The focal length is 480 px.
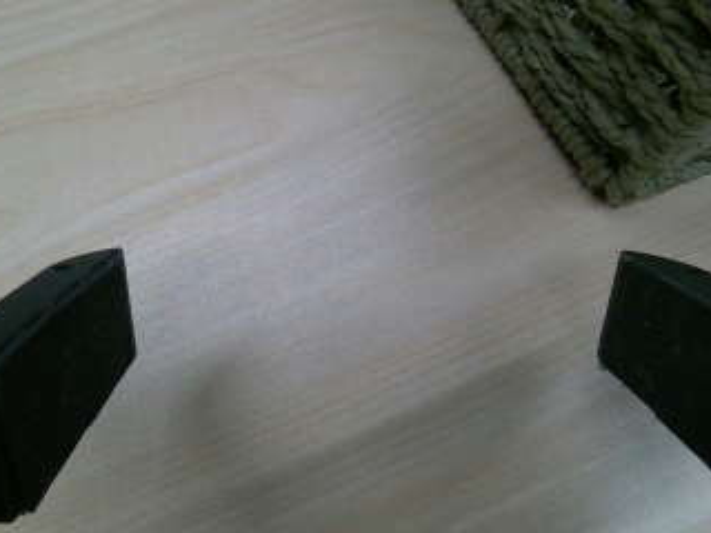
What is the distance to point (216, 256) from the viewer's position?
0.122 m

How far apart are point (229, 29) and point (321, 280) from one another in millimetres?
88

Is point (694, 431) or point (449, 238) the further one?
point (449, 238)

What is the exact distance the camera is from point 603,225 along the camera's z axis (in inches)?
4.96

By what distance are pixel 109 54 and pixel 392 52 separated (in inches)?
3.42

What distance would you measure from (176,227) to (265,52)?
0.204 ft

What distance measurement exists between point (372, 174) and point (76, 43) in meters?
0.104

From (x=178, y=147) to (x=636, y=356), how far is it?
11.9 cm

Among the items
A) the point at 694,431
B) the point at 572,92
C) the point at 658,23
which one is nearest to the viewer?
the point at 694,431

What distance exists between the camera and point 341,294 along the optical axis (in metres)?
0.119

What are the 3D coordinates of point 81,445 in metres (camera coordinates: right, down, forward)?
(-0.062, 0.040, 0.105)

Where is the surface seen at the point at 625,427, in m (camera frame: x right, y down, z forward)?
(0.059, 0.036, 0.109)

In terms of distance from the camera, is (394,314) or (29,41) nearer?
(394,314)

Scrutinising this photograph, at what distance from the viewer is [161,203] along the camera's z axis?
127 millimetres

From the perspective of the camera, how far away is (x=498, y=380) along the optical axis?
0.112 m

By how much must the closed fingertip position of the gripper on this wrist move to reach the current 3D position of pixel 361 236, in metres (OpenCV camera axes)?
(-0.003, -0.010, 0.012)

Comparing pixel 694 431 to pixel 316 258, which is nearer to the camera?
pixel 694 431

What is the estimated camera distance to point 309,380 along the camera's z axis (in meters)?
0.111

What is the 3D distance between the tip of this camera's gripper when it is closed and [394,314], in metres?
0.012

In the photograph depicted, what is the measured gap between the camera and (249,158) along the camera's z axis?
0.433ft

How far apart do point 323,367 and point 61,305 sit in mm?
59

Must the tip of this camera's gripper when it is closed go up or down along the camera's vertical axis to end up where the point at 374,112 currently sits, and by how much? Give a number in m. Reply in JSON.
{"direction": "up", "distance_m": 0.046}

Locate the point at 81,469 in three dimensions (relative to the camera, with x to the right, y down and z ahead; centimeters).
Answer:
(-6.1, 4.5, 10.3)

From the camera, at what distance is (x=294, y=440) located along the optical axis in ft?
0.349

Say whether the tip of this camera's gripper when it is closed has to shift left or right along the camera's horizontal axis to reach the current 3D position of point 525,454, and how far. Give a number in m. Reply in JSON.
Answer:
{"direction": "right", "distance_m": 0.032}

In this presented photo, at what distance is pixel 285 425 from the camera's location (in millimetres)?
108

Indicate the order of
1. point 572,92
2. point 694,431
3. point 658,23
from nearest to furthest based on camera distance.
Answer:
point 694,431 → point 658,23 → point 572,92
